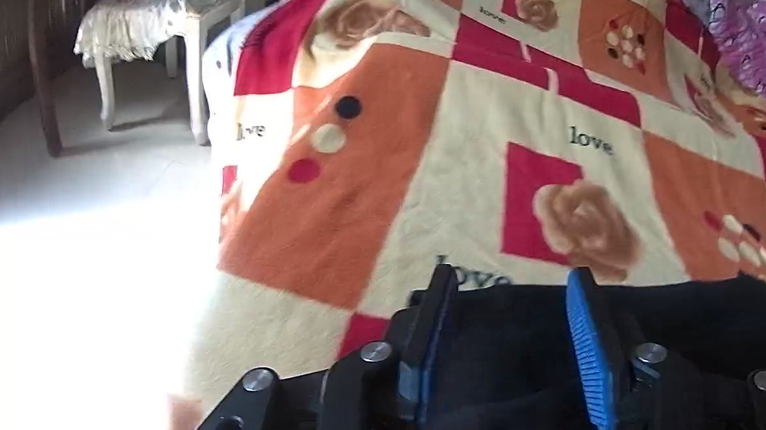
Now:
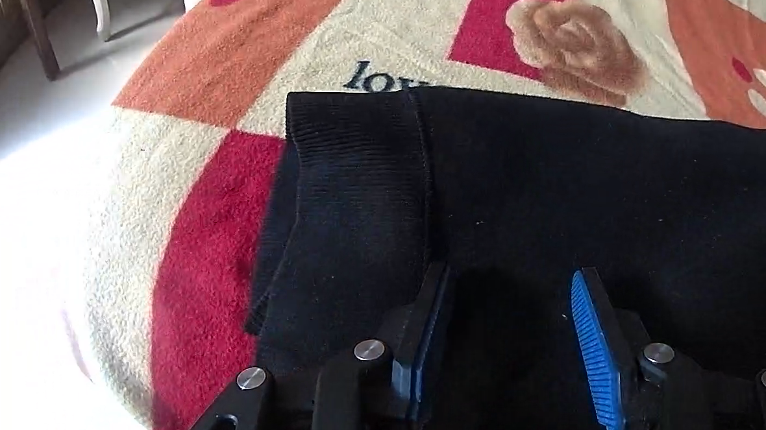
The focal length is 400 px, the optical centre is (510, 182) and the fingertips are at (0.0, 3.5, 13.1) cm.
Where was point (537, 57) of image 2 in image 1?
[562, 244]
